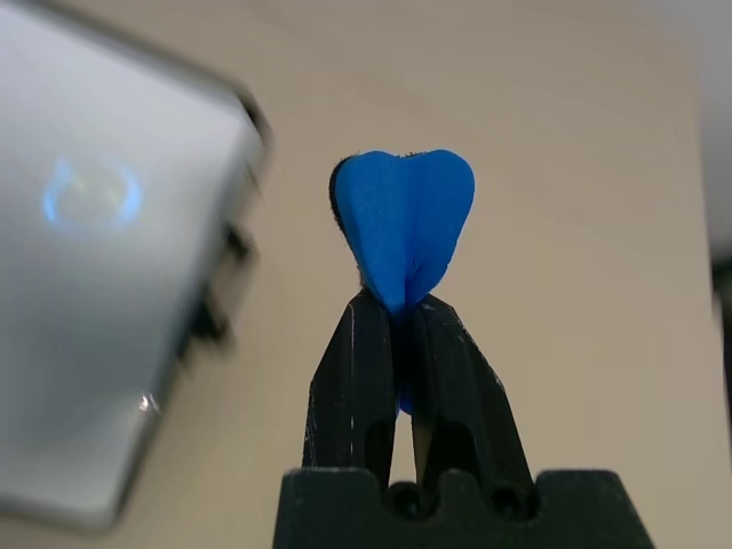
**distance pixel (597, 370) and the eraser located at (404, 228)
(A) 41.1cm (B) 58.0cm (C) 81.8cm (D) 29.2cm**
D

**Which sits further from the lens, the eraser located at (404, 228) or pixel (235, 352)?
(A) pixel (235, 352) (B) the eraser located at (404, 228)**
A

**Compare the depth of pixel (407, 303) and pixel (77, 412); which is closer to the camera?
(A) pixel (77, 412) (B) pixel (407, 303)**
B

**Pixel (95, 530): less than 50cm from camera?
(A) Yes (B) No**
A

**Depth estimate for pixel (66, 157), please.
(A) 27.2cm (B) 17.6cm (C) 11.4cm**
B

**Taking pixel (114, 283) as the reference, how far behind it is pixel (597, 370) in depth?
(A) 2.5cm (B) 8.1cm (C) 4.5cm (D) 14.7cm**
D

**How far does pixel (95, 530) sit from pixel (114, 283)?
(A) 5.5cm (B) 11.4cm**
B

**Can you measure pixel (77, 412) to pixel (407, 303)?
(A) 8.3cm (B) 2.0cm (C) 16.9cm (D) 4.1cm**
C

